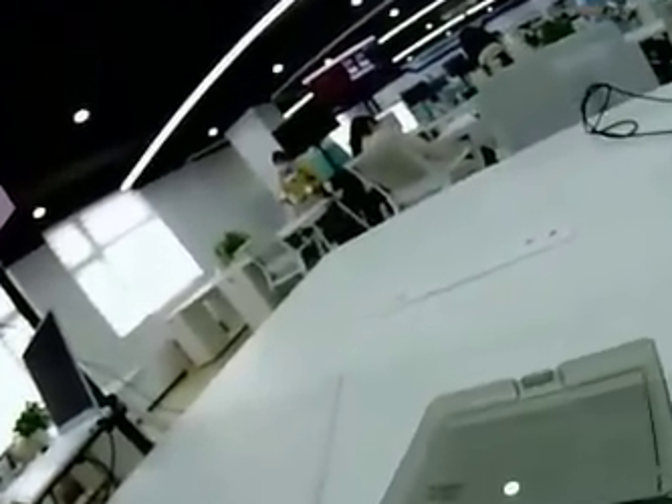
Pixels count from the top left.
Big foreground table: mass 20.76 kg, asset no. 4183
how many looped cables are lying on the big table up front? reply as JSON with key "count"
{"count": 1}

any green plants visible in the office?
Yes, there are.

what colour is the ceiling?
Black

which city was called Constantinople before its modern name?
Istanbul was formerly called Constantinople.

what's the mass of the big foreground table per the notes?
20.76 kg

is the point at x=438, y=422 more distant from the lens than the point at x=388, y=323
Nope

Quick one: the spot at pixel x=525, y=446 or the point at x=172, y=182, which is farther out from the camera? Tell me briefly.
The point at x=172, y=182 is deeper.

